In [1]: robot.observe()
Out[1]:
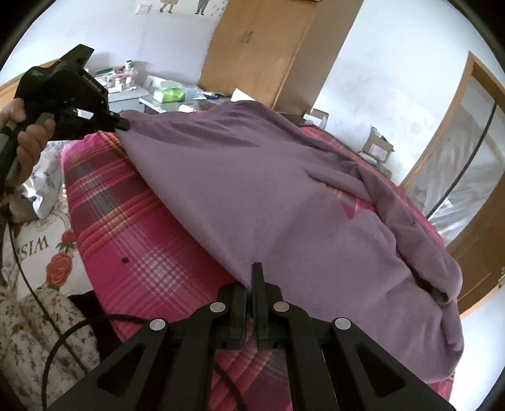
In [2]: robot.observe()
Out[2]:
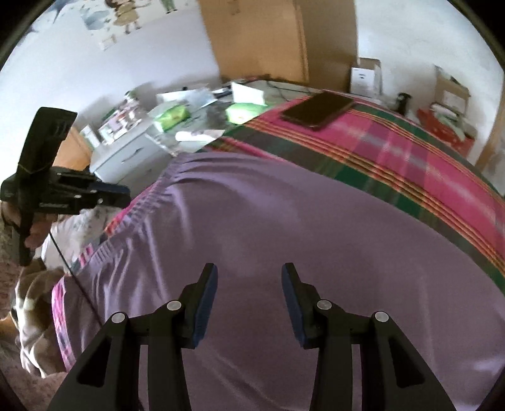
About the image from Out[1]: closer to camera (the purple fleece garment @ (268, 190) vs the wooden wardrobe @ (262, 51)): The purple fleece garment.
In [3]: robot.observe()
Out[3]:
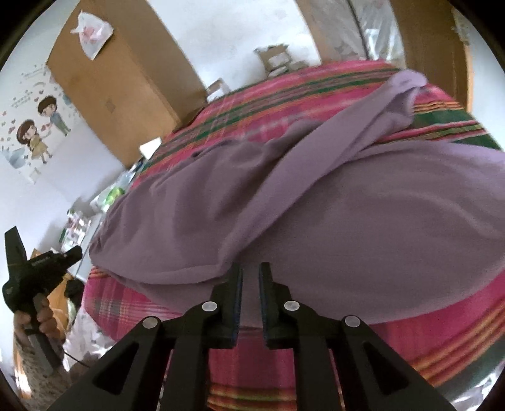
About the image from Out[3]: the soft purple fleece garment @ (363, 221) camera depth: 5.3 inches.
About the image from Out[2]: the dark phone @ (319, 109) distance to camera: 11.5 inches.
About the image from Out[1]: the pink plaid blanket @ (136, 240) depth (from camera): 5.6 inches.
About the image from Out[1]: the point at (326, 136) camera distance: 22.5 inches.
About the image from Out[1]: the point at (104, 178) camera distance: 6.8 inches.
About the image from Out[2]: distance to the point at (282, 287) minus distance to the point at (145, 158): -27.9 inches.
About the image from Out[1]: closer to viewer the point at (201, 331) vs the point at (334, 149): The point at (201, 331).
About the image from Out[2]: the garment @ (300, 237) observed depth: 6.6 inches.
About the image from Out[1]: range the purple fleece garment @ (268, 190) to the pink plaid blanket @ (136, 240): 5.9 inches.
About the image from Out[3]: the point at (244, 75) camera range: 48.4 inches.
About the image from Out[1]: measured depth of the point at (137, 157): 7.3 inches.
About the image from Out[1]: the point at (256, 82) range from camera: 41.7 inches.
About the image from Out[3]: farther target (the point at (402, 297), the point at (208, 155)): The point at (208, 155).
